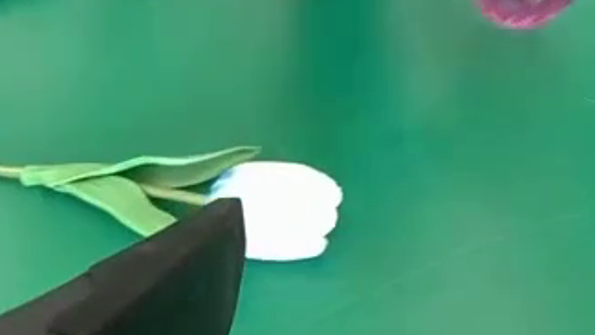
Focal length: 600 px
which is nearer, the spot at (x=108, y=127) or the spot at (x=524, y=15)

The spot at (x=524, y=15).

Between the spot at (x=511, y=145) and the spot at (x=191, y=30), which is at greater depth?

The spot at (x=191, y=30).

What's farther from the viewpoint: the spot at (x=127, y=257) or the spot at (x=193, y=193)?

The spot at (x=193, y=193).

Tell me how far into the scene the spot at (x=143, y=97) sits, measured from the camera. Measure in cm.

29.4 centimetres.

